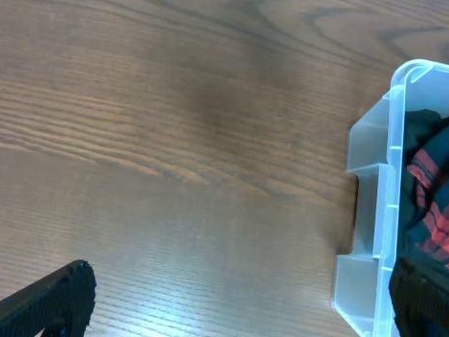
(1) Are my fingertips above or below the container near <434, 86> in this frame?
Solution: Below
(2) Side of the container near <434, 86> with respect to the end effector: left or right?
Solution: Right
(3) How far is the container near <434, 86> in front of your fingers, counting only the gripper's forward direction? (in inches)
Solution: About 9.3 inches
